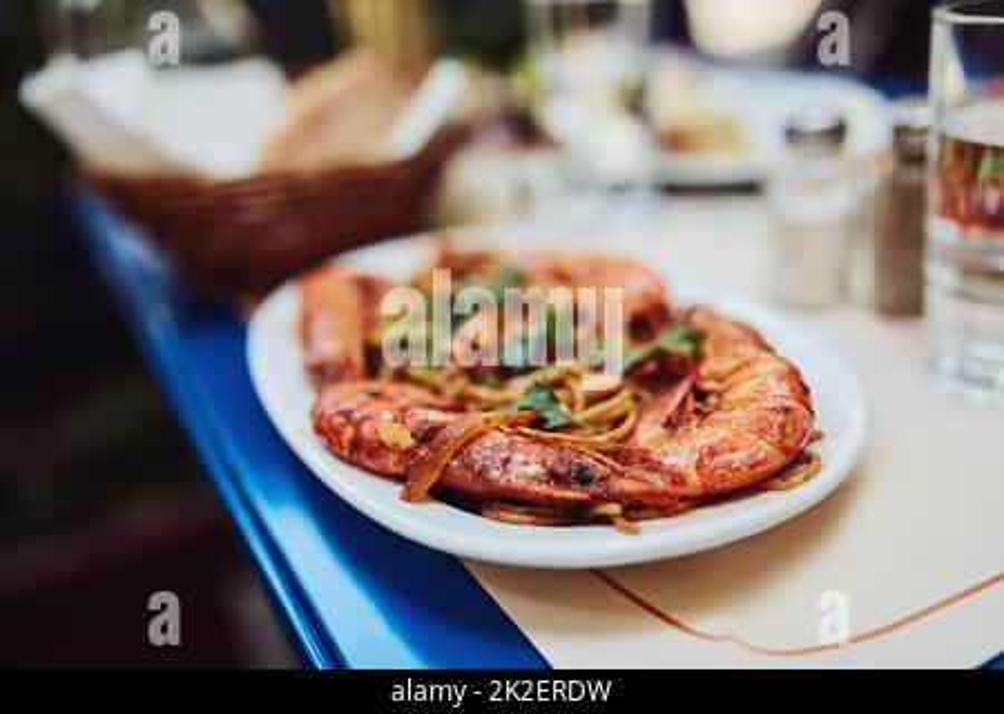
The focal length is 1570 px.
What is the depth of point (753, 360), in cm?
69.4
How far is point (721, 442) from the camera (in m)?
0.63
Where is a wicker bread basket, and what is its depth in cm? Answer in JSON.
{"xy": [275, 217], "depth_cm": 93.4}
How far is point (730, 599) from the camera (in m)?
0.63
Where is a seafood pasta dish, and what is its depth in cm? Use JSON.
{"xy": [549, 389], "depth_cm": 71.3}
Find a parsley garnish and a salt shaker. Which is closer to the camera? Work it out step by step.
Parsley garnish: pixel (665, 346), depth ≈ 72.3 cm
Salt shaker: pixel (902, 215), depth ≈ 82.0 cm
Compare the depths: 72.3 < 82.0
Closer: parsley garnish
